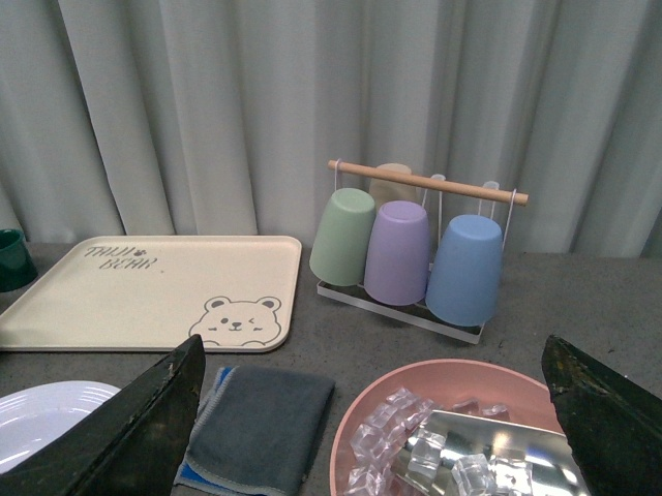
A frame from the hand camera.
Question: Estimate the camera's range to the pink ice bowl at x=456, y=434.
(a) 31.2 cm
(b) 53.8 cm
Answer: (a)

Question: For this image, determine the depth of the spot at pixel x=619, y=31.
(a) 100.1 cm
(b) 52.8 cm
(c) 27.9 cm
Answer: (b)

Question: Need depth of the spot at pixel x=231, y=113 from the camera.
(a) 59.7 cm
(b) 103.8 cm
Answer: (a)

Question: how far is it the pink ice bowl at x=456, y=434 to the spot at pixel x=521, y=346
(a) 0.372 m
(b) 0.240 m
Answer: (b)

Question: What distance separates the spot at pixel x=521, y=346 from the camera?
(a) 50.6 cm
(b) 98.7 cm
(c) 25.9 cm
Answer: (a)

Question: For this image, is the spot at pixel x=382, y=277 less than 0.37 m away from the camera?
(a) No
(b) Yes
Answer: (a)

